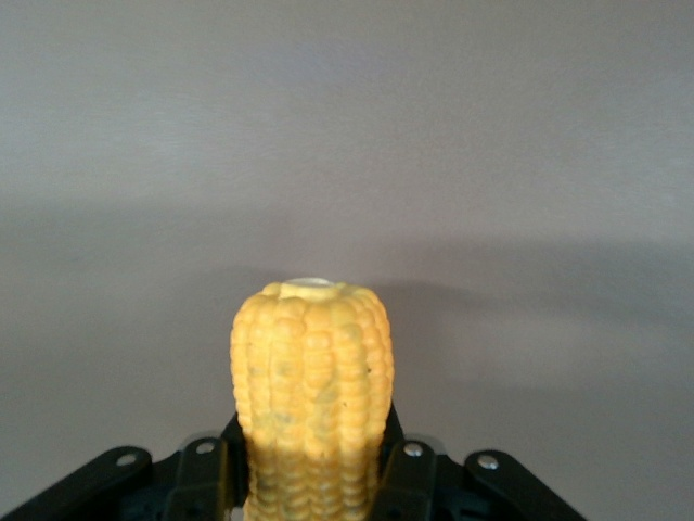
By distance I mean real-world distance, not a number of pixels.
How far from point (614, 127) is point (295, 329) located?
0.146 meters

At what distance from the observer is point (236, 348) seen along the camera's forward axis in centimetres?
12.5

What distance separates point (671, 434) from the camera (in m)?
0.177

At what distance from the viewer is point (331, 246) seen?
181mm

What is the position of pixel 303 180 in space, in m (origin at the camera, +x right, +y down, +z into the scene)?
(-0.020, -0.035, 0.179)

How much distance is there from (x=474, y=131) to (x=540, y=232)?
49 millimetres

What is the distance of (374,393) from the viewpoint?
126mm

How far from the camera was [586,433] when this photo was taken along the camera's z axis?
0.594ft

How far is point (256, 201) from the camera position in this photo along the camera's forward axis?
183 mm

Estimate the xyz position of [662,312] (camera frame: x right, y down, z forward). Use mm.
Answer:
(128, 20, 171)

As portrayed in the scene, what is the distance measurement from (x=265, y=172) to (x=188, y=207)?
39 millimetres

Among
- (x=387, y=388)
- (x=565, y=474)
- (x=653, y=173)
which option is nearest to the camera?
(x=387, y=388)

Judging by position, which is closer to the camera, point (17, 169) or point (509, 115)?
point (509, 115)

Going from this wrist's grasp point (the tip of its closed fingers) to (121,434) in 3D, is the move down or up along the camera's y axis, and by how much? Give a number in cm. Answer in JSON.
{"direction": "down", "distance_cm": 2.6}

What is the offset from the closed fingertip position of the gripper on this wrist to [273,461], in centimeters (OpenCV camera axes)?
(-1.2, -0.1, -4.0)

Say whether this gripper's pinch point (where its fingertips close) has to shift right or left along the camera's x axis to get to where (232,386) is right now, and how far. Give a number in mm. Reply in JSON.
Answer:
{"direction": "left", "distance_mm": 44}

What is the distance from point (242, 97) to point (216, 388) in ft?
0.434

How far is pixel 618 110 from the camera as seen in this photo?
162 mm

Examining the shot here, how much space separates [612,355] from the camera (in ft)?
0.575

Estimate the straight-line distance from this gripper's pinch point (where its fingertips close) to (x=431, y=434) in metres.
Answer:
0.056

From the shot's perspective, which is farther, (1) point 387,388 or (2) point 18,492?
(2) point 18,492

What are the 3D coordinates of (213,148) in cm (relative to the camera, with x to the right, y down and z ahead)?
(-6.0, -5.0, 18.2)

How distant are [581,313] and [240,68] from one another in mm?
176

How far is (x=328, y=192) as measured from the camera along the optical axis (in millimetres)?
179

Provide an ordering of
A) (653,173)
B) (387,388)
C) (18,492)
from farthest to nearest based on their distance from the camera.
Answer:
(18,492) > (653,173) > (387,388)

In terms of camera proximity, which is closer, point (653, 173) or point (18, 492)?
point (653, 173)

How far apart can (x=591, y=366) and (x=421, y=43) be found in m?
0.151
